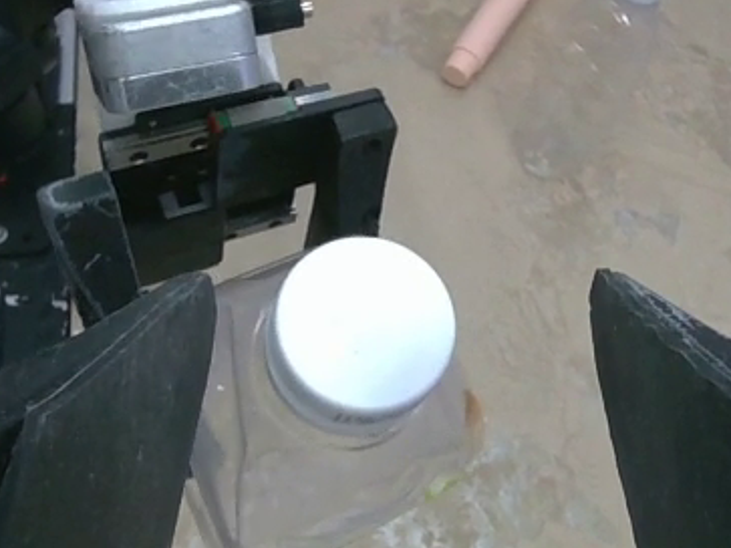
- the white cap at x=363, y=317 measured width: 1.5in.
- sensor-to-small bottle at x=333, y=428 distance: 6.4in.
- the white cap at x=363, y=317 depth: 6.5in.
